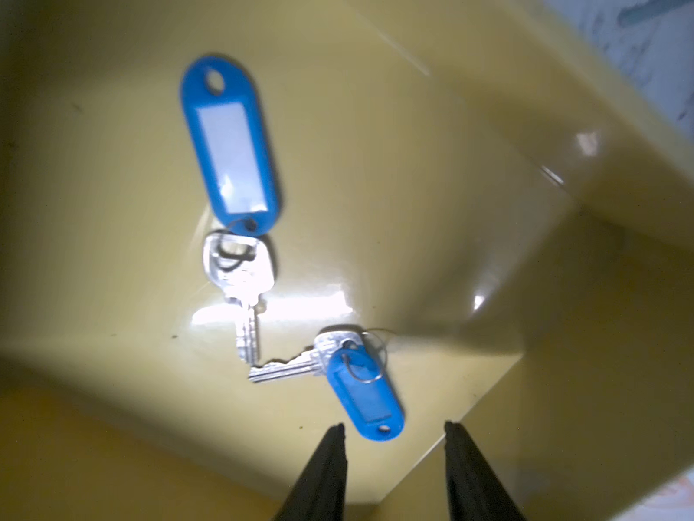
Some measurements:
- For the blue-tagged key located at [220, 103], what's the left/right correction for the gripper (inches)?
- 2.0 in left
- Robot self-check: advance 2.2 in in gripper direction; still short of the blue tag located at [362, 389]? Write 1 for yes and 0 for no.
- 0
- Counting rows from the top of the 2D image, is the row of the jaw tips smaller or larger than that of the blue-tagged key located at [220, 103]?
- larger
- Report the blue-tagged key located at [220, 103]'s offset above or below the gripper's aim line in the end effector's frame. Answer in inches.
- 3.6 in up
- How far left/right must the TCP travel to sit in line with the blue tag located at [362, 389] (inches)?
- 0.5 in left
